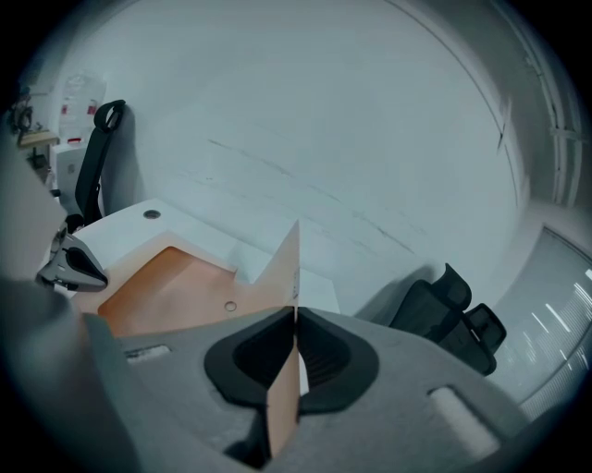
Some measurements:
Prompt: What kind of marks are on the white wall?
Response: The wall has thin, dark diagonal scuff marks.

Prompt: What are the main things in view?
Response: A gripper holding a flat tan piece, a white desk, an orange-brown tray-like item, black chairs and a water dispenser with a large bottle are in view.

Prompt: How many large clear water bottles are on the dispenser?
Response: Just one.

Prompt: Estimate depth: the point located at x=176, y=277. No need to be exact. Tell me briefly.
Response: The camera is 11 inches from the point located at x=176, y=277.

Prompt: From the camera, how far is the spot at pixel x=254, y=213? No need to be exact. Tell me briefly.
Response: The spot at pixel x=254, y=213 sits about 20 inches away.

